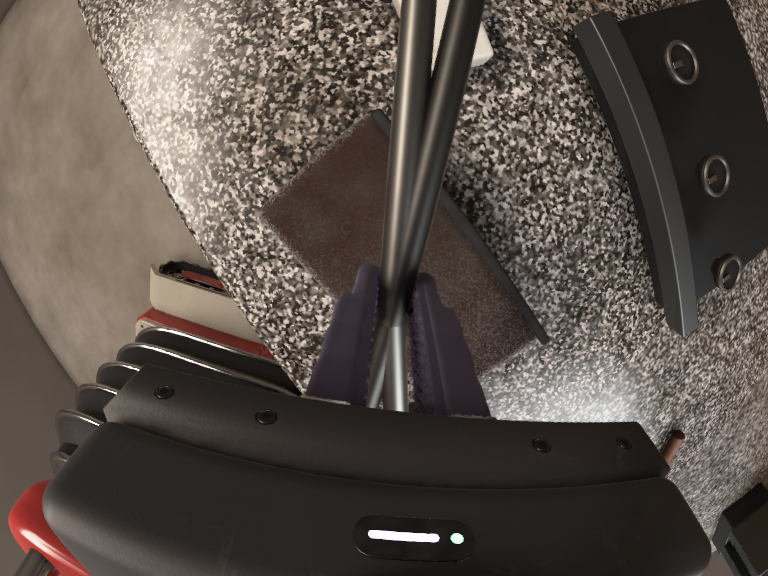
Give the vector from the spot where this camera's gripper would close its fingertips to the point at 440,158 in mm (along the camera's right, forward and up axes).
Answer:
(19, -54, 57)

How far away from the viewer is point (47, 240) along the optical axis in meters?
0.95

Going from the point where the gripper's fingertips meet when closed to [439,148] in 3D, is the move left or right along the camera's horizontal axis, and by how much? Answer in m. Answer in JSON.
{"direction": "right", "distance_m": 0.018}

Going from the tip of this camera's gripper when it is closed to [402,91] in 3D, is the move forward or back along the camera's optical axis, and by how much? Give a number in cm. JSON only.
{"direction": "back", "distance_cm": 6.3}

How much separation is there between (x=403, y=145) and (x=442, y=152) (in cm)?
1.7

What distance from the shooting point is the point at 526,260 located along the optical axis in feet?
1.34

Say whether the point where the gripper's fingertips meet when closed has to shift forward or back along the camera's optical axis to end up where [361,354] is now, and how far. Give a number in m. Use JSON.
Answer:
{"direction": "back", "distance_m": 0.090}

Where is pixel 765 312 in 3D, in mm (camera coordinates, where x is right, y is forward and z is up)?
(703, 424, -45)

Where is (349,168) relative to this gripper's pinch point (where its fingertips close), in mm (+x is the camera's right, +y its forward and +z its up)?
(-34, 85, 98)

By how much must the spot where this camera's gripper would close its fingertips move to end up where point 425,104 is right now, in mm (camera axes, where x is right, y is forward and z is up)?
(12, -59, 81)

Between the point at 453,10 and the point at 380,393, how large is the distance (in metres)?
0.20

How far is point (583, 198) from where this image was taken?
1.245ft

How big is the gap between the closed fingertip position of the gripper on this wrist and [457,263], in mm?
128

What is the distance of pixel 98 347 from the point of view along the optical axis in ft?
3.60

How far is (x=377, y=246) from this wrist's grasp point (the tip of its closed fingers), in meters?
0.11

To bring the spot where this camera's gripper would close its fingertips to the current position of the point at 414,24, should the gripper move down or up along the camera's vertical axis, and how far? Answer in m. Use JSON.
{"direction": "up", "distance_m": 0.113}

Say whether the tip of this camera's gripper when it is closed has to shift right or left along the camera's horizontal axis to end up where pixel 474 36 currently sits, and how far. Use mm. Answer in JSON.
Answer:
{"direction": "right", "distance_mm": 34}

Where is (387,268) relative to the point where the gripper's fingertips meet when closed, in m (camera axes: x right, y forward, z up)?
(-0.004, -0.031, 0.010)

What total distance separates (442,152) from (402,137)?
1.9 cm

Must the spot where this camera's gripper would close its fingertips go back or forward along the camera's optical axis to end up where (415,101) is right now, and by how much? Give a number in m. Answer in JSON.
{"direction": "back", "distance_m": 0.063}
